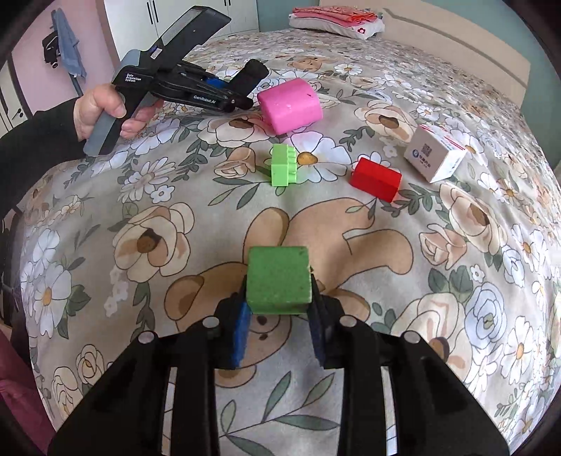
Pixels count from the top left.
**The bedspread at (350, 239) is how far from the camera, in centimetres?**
14.5

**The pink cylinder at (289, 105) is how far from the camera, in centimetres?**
19.1

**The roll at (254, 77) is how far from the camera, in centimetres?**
21.0

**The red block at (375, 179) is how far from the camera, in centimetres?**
16.0

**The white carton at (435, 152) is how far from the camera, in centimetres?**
15.5

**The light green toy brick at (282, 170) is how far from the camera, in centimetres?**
17.0

